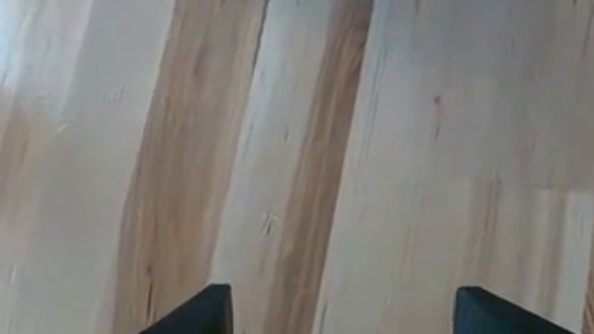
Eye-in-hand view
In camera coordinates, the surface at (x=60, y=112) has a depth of 10.3 inches.
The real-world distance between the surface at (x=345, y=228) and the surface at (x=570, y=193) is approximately 3.1 inches.
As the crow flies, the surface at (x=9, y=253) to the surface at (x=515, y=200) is 8.2 inches.
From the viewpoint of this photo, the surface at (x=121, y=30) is 10.4 inches away.
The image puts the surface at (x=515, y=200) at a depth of 7.8 inches.
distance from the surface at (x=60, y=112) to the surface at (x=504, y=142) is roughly 7.5 inches
